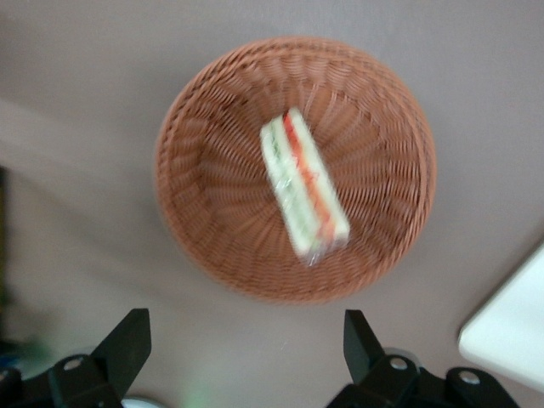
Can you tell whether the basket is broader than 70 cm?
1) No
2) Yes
1)
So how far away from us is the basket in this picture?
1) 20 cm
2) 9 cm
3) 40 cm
3)
